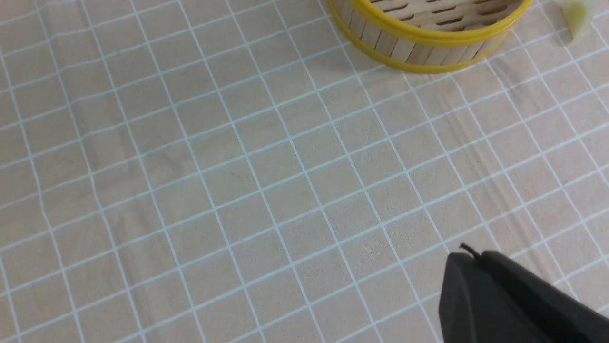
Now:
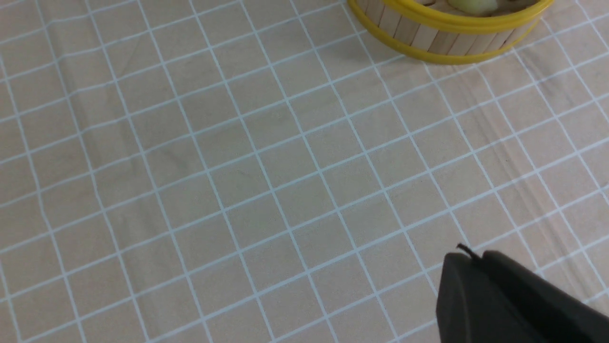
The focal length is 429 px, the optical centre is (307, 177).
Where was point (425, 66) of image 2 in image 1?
[404, 75]
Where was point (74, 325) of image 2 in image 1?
[71, 316]
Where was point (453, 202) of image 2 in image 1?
[427, 199]
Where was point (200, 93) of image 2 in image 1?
[193, 100]
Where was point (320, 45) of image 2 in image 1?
[305, 56]
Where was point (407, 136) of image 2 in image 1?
[386, 140]
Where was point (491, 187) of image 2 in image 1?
[462, 186]
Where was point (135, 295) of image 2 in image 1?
[129, 288]
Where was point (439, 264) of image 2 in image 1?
[413, 255]
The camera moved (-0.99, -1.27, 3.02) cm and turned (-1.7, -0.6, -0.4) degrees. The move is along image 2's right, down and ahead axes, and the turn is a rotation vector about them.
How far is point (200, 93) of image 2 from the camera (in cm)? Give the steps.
Same point in image 1: (193, 100)
Lens distortion: small
Corrected for the turn = (193, 100) rotated by (1.7, 0.6, 0.4) degrees = (198, 86)
Parallax in y = 86 - 93 = -7 px, too small to triangulate
Depth ≈ 42.0 cm
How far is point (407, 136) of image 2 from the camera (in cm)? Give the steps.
Same point in image 1: (386, 140)
Lens distortion: small
Corrected for the turn = (386, 140) rotated by (1.7, 0.6, 0.4) degrees = (391, 128)
Parallax in x = 391 - 407 = -16 px
Pixels from centre = 391 - 307 = 84 px
Depth = (focal length * move right - pixels from centre * move ahead) / parallax = (429 * (-0.99) - 84 * 3.02) / (-16) = (-424.71 - 253.68) / (-16) = -678.39 / (-16) = 42.4 cm
